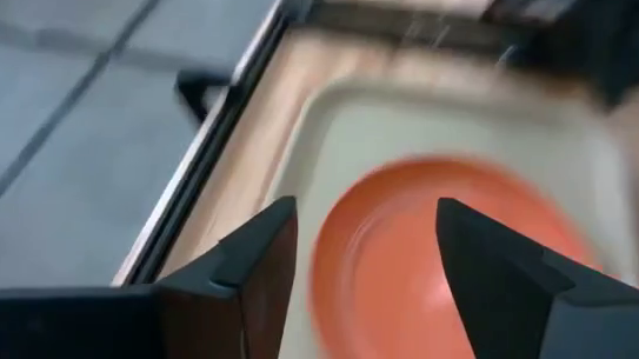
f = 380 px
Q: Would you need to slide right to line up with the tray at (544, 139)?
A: Yes.
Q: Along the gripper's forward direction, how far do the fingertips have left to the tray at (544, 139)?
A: Only counting the approach direction, the tray at (544, 139) is forward of the fingertip plane by 31 cm.
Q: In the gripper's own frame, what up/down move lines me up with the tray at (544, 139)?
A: The gripper's vertical error to the tray at (544, 139), expressed in its own frame, is 8 cm down.
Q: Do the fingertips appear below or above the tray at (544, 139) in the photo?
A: In the photo, the fingertips are below the tray at (544, 139).
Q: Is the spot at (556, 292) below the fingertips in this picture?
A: Yes.
